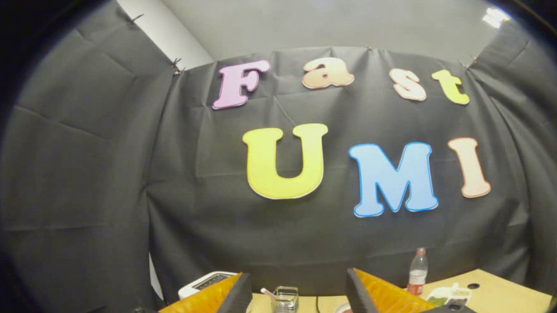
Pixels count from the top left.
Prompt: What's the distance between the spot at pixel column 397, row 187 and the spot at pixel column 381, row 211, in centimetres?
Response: 12.5 centimetres

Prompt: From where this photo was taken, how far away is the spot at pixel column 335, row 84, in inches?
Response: 35.4 inches

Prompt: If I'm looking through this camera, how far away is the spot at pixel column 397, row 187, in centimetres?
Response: 67.4 centimetres

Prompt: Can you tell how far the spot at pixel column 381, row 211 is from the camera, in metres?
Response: 0.662 metres

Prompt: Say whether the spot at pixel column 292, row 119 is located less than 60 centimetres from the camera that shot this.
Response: no

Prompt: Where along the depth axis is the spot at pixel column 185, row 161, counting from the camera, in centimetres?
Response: 87.6 centimetres

